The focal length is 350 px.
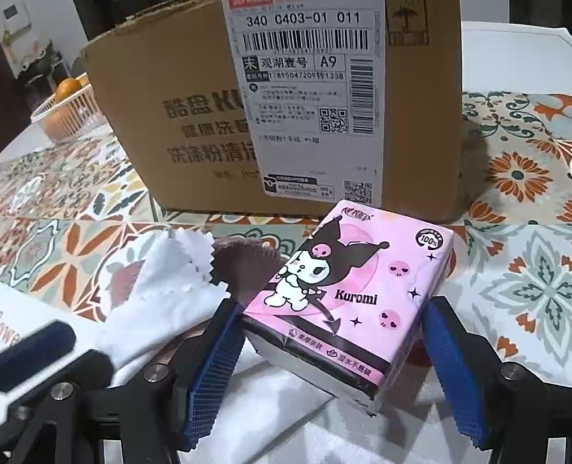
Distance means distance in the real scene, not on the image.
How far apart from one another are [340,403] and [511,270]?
0.113m

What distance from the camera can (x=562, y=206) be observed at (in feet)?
0.563

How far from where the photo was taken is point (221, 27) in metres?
0.142

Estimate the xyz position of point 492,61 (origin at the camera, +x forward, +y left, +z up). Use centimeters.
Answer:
(33.4, -24.8, 20.9)

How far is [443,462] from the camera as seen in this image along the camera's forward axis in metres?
0.109

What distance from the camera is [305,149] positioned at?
0.182 meters

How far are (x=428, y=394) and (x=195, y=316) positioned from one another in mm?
108

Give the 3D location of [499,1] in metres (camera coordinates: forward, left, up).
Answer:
(0.926, -0.788, 0.885)

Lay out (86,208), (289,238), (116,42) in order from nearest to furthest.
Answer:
(116,42) < (289,238) < (86,208)

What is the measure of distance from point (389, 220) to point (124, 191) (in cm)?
29.1

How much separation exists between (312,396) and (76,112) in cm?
59.0

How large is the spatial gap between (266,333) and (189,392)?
3.6 cm

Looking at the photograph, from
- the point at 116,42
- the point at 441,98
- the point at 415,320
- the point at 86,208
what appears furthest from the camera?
the point at 86,208

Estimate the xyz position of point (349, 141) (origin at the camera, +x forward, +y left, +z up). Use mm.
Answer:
(170, -31, 46)

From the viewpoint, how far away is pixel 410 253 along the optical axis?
117 millimetres

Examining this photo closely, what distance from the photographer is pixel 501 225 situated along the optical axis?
0.179m

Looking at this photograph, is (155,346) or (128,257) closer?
(155,346)

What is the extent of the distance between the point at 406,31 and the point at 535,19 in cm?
350.8

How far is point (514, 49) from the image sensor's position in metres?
0.351

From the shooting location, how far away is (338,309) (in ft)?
0.346

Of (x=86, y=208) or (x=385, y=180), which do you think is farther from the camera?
(x=86, y=208)

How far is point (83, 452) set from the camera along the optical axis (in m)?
0.057

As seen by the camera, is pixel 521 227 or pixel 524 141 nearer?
pixel 521 227
